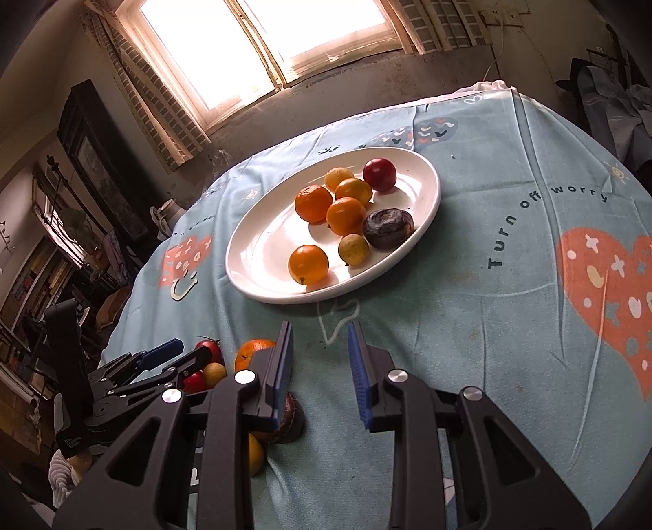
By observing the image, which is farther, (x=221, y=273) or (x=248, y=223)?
(x=248, y=223)

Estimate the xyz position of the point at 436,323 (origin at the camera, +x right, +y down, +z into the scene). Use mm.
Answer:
(77, 39, 155)

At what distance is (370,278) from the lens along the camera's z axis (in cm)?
18.0

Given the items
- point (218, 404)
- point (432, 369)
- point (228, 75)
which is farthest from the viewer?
point (228, 75)

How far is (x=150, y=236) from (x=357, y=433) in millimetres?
1812

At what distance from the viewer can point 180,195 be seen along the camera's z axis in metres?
1.424

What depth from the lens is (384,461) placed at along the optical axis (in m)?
0.110

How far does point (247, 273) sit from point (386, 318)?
0.160m

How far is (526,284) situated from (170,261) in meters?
0.525

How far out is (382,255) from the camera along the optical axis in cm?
21.3

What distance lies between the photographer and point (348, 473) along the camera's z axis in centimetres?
11.3

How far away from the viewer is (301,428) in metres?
0.148

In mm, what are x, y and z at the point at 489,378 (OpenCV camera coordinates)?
(97, 65, 112)

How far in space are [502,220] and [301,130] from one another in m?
1.067

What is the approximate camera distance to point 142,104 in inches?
30.30

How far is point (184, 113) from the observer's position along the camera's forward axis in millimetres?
908

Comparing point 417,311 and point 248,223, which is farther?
point 248,223
